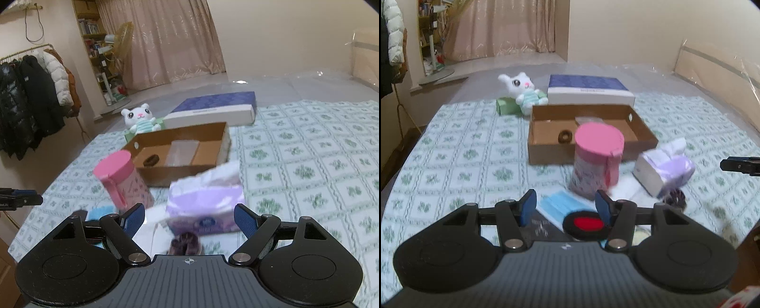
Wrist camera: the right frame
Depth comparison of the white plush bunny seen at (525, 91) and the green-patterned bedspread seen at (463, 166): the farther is the white plush bunny.
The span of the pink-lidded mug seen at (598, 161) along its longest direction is 15.9 cm.
